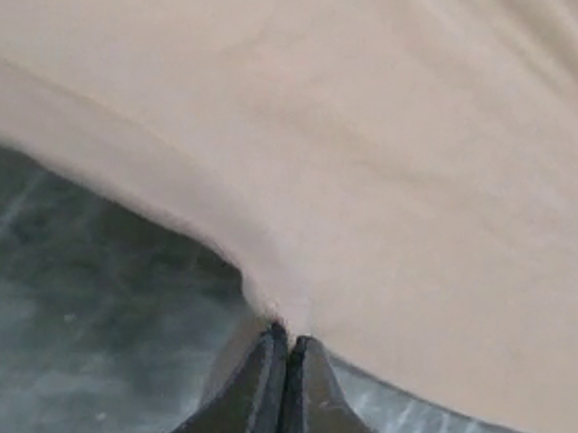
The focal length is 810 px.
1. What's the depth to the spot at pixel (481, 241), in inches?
18.5 in
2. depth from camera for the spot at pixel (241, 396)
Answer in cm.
10.8 cm
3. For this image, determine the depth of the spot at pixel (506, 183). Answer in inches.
19.1 in
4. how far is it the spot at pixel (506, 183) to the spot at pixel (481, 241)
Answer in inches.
1.6 in
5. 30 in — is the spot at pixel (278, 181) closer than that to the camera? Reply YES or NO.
YES
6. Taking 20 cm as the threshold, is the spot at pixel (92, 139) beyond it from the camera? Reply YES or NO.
YES
